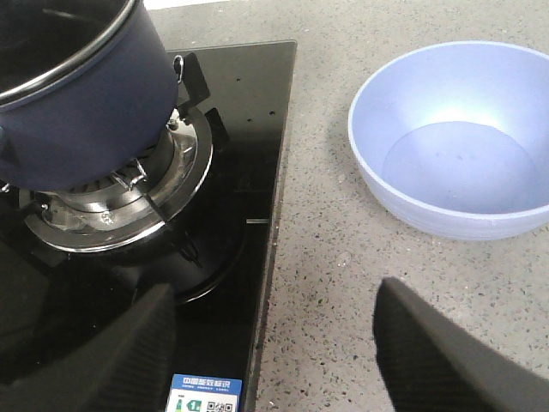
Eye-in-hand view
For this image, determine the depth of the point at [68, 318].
The depth is 0.307m.
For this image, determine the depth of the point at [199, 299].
The depth is 0.296m.
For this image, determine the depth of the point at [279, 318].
The depth is 0.284m.
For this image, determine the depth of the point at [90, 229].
The depth is 0.342m.
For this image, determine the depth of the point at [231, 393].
The depth is 0.255m.
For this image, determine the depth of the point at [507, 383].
The depth is 0.067m.
